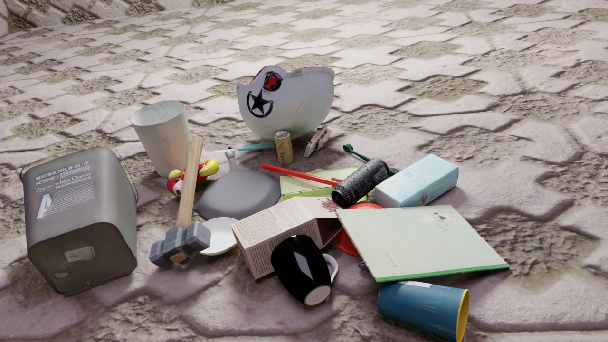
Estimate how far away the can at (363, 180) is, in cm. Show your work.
Edges: (334, 201), (386, 163)
Actual size ≈ 13.3 cm
Size in pixels = √((386 − 334)² + (201 − 163)²) = 64 px
Focal length ≈ 440 px
Distance from the camera = focal length × actual size ÷ size in pixels = 440 × 13.3 ÷ 64 = 91.4 cm
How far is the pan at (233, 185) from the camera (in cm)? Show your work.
Edges: (234, 152), (197, 212)
Actual size ≈ 17.0 cm
Size in pixels = √((234 − 197)² + (212 − 152)²) = 70 px
Distance from the camera = focal length × actual size ÷ size in pixels = 440 × 17.0 ÷ 70 = 106.9 cm
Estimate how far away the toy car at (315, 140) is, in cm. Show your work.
Edges: (327, 124), (305, 157)
Actual size ≈ 10.2 cm
Size in pixels = √((327 − 305)² + (157 − 124)²) = 40 px
Distance from the camera = focal length × actual size ÷ size in pixels = 440 × 10.2 ÷ 40 = 112.2 cm
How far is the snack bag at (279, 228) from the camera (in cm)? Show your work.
Edges: (241, 255), (341, 208)
Actual size ≈ 20.7 cm
Size in pixels = √((341 − 241)² + (255 − 208)²) = 110 px
Distance from the camera = focal length × actual size ÷ size in pixels = 440 × 20.7 ÷ 110 = 82.8 cm
